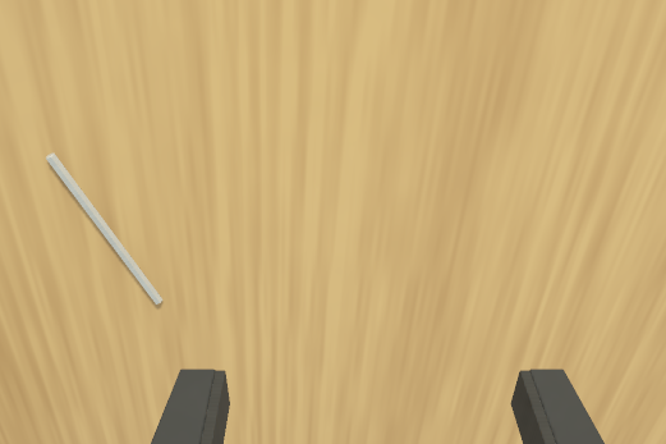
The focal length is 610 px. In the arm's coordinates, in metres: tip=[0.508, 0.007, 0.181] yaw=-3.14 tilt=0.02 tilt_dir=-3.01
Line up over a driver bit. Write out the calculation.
Driver bit: pixel (102, 225)
Spot straight below the gripper: (350, 189)
Gap right in the picture: about -0.084 m
Gap up in the picture: about -0.012 m
Picture right, in the arm's axes = (cos(yaw), sin(yaw)) = (cos(-3.14), sin(-3.14)) = (-1.000, -0.002)
Picture up, in the arm's axes = (-sin(yaw), cos(yaw)) = (0.002, -1.000)
Move = gap right * picture right + gap up * picture up = -0.084 * (-1.000, -0.002) + (-0.012) * (0.002, -1.000) = (0.084, 0.012) m
New position = tip + move = (0.508, 0.007) + (0.084, 0.012) = (0.592, 0.019) m
Length of the move = sqrt(0.084^2 + 0.012^2) = 0.085 m
Lined up before moving (within 0.02 m)? 0.085 >= 0.02, so no
